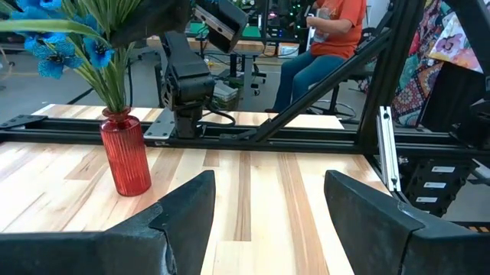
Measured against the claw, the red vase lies left.
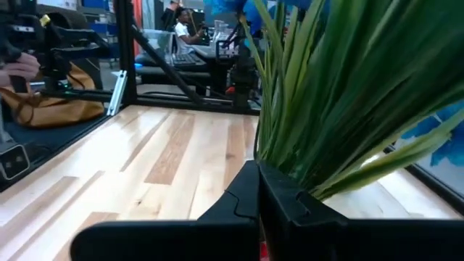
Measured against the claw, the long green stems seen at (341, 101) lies right.
